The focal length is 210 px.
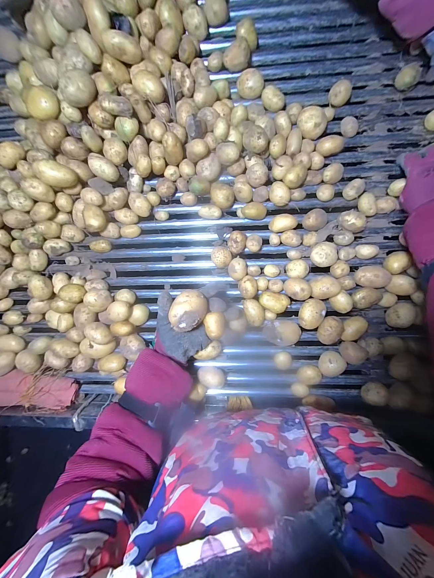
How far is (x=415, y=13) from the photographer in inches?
13.27

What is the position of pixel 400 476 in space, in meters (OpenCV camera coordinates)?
(0.126, 0.129, 0.144)

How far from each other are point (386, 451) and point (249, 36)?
2.185ft

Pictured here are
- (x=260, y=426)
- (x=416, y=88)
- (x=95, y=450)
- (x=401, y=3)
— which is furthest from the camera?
(x=416, y=88)

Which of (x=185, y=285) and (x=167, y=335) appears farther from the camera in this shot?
(x=185, y=285)

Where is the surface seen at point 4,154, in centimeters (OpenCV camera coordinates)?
(-36.9, -23.4, 36.7)

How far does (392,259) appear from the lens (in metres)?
0.396

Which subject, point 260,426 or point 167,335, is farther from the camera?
point 167,335

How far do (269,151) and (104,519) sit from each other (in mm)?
579

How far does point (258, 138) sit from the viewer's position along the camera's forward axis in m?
0.385

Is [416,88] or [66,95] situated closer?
[66,95]

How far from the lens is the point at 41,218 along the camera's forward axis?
416mm

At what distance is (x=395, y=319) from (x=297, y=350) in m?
0.188

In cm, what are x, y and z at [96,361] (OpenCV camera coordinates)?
(-27.2, 16.4, 47.3)

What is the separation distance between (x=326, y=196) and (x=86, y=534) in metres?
0.564

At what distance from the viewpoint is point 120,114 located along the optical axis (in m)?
0.370

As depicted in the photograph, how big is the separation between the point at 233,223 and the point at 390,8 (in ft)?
1.357

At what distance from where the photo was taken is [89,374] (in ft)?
1.588

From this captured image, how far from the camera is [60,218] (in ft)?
1.458

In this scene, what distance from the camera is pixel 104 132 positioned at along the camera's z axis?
404 millimetres

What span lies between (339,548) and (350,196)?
477 millimetres

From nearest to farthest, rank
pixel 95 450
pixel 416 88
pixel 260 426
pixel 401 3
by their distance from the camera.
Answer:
pixel 260 426 < pixel 95 450 < pixel 401 3 < pixel 416 88

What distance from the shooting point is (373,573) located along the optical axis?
102 millimetres
